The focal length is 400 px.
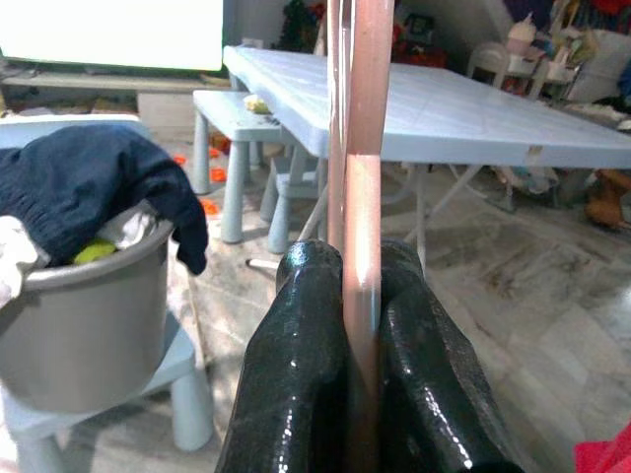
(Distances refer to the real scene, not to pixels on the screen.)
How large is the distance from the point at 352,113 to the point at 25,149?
0.56 m

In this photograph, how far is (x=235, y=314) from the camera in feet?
4.04

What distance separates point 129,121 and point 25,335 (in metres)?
0.42

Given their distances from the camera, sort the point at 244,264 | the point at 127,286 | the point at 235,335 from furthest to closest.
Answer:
the point at 244,264, the point at 235,335, the point at 127,286

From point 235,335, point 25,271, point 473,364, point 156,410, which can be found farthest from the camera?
point 235,335

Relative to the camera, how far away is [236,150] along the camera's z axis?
1384mm

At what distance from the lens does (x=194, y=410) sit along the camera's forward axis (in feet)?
2.65

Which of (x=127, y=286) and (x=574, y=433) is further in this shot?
(x=574, y=433)

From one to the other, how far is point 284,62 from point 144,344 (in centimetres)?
68.6

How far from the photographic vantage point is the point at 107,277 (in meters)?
0.47

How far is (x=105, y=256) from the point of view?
1.518ft

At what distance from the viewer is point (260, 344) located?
6.2cm

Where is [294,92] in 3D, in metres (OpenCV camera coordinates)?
(-0.044, -0.246, 0.688)

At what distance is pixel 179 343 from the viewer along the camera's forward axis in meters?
0.76

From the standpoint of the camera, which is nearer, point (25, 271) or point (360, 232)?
point (360, 232)

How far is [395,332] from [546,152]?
706mm

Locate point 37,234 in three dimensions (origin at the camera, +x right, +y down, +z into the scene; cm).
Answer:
(-29.6, -0.1, 41.8)

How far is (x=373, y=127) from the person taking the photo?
0.251ft

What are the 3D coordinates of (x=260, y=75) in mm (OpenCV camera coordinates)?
(-117, -316, 791)

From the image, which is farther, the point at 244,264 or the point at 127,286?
the point at 244,264

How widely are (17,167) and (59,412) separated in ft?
1.19

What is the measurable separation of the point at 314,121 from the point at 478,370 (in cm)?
52.0

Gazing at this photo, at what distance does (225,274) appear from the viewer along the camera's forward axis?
1.39 meters
